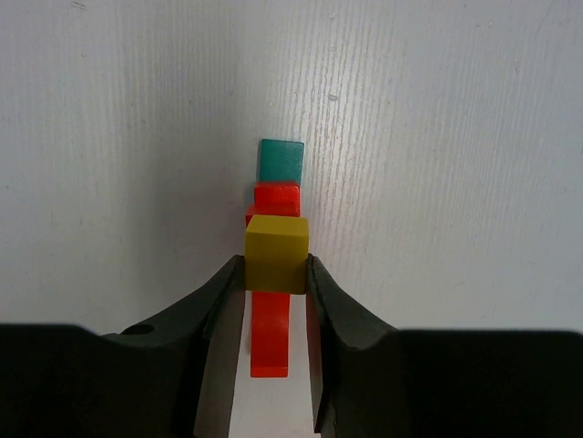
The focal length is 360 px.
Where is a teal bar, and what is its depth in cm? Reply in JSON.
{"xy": [280, 157], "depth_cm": 21.4}
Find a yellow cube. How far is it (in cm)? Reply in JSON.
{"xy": [276, 239], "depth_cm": 13.7}
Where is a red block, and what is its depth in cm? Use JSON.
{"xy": [270, 193], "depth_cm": 19.3}
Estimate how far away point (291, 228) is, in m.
0.144
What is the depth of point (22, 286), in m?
0.233
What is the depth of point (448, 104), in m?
0.224
